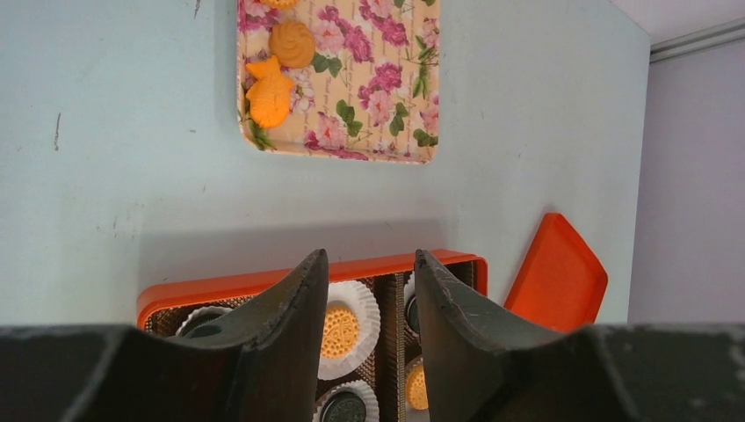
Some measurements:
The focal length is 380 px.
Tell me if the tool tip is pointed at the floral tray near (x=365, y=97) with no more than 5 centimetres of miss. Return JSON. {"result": false}
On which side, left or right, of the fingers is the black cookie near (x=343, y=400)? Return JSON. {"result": "left"}
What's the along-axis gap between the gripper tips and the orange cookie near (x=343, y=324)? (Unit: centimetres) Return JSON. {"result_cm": 6.4}
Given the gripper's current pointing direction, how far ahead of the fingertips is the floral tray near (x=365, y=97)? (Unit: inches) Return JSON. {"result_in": 9.8}
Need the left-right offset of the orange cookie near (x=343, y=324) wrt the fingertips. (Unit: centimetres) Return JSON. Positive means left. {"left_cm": 2.8}
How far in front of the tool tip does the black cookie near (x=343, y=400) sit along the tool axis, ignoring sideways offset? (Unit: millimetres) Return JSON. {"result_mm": 9}
